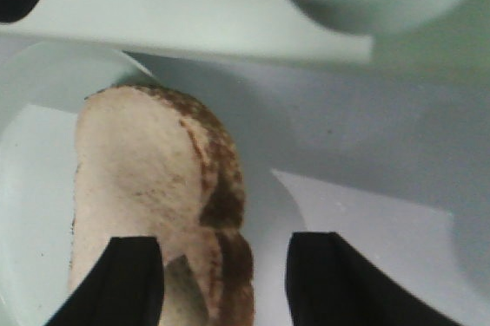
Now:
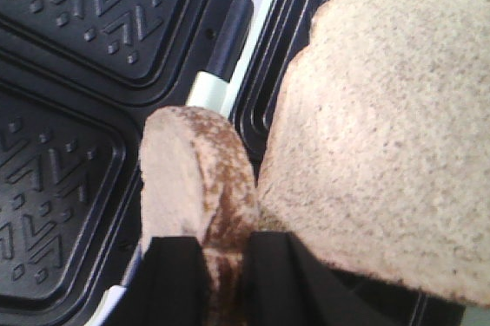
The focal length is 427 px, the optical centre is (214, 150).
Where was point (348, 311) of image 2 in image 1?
on the gripper
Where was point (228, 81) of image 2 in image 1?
out of view
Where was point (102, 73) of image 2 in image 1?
out of view
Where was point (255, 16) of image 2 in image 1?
out of view
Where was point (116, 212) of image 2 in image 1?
out of view
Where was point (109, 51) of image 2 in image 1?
out of view
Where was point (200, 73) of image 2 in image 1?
out of view
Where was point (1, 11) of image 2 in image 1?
out of view
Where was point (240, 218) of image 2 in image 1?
moved
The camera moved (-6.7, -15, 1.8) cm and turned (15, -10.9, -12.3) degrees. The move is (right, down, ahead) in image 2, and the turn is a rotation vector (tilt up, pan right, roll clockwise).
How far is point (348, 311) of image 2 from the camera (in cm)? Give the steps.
Match in image 1: it moves with the camera, so can't triangulate
Depth by eye ≈ 8.0 cm
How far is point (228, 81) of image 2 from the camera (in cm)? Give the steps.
Match in image 1: out of view, so can't triangulate
Depth by eye ≈ 25.5 cm
